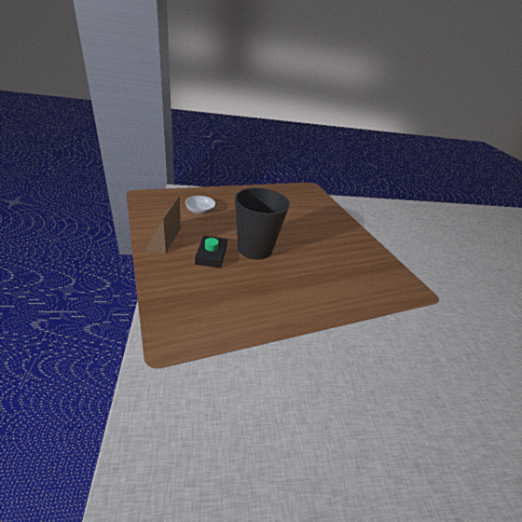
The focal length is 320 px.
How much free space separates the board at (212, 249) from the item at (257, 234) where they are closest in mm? 16mm
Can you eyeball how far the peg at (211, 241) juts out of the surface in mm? 11mm
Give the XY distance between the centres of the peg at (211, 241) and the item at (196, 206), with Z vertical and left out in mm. 146mm
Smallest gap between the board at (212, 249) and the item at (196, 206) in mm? 83mm
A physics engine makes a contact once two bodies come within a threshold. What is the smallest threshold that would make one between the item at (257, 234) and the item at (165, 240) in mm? 97mm
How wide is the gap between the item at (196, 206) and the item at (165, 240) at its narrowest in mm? 49mm
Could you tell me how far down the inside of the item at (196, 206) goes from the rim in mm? 11mm
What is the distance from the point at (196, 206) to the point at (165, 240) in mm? 154mm
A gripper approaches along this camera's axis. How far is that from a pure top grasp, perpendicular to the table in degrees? 52 deg
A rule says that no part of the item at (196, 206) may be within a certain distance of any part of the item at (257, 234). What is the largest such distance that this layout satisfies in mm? 96mm
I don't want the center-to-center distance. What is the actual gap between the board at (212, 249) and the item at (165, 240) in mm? 48mm
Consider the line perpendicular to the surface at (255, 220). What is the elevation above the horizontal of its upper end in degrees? 8 deg
